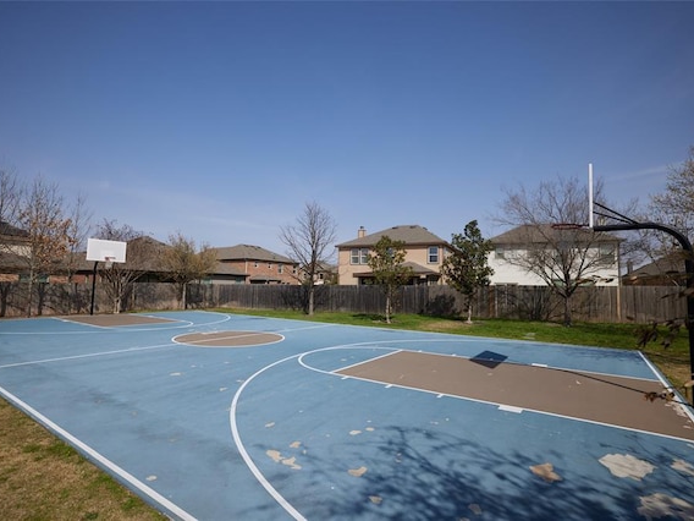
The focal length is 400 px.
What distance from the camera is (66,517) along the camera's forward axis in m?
4.46

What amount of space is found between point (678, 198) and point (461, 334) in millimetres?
9902

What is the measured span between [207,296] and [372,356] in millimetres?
26387

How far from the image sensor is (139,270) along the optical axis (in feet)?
102

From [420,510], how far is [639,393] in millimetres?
7829

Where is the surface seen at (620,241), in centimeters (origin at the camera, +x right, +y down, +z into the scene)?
(1686, -116, 2564)

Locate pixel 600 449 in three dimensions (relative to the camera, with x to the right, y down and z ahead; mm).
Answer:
(3993, 2985, 6530)

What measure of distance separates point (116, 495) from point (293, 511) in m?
2.23

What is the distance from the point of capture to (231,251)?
5356 cm

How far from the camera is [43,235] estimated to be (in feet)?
83.7

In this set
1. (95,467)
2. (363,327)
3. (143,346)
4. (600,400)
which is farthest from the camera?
(363,327)

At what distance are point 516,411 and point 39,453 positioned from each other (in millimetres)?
8304

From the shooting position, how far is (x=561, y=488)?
528cm

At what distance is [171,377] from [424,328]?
47.9 ft

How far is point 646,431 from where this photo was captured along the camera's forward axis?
24.3ft

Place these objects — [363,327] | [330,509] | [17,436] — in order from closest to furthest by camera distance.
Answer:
1. [330,509]
2. [17,436]
3. [363,327]

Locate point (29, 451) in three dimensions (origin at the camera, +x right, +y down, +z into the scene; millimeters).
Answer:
(-4796, 2894, 5954)

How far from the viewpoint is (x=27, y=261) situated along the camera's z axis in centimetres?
2507

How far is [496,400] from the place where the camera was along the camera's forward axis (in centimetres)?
893

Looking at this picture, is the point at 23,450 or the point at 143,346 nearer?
the point at 23,450

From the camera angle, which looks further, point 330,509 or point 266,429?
point 266,429

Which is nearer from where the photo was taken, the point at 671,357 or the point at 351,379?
the point at 351,379

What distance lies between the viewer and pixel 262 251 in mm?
56187
